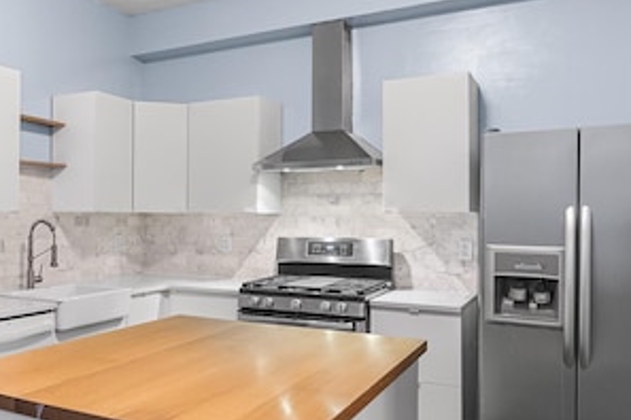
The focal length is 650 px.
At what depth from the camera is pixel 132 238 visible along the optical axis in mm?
4998

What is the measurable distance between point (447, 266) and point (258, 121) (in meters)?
1.50

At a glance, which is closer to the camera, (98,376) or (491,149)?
(98,376)

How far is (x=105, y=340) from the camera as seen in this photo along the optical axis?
208 cm

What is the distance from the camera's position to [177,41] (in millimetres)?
4766

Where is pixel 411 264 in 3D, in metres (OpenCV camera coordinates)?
(0.56, 0.34, 4.32)

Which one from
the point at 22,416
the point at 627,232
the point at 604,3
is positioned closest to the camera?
the point at 22,416

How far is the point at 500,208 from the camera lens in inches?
134

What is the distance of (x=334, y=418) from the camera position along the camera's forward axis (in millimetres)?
1418

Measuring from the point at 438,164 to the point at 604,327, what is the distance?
3.80 ft

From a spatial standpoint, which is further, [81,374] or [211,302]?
[211,302]

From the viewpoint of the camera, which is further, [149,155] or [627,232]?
[149,155]

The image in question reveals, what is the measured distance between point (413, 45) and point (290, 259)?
162 cm

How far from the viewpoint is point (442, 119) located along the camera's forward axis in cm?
385

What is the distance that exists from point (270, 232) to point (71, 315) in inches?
71.7

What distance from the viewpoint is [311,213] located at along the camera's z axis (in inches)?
181

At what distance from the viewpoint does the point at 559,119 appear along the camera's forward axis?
159 inches

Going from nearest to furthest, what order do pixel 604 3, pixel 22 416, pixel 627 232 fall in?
pixel 22 416
pixel 627 232
pixel 604 3

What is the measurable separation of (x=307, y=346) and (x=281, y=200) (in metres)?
2.57

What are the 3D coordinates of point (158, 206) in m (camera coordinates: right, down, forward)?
(-1.10, -0.02, 4.41)

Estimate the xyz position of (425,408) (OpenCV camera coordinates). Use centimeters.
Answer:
(54, 104, 363)

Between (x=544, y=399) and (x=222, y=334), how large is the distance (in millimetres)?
1752

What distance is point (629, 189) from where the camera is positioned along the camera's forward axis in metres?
3.21
